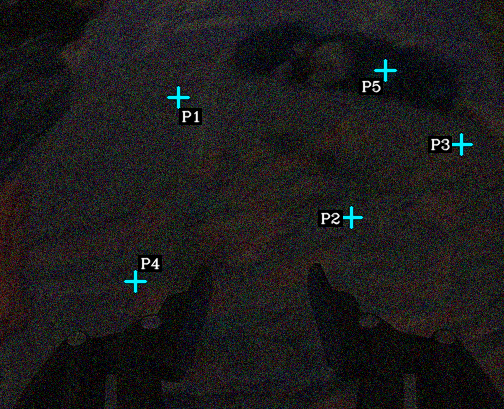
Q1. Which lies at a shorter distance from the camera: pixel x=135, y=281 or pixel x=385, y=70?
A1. That would be pixel x=135, y=281.

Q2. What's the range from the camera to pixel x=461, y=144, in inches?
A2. 10.4 inches.

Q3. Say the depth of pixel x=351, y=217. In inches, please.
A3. Looks like 7.4 inches.

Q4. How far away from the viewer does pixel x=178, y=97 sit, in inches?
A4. I'd say 12.9 inches.

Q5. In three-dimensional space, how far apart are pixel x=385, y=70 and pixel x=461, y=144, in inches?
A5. Approximately 5.8 inches.

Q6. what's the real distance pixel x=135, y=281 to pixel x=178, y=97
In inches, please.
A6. 9.9 inches or so.

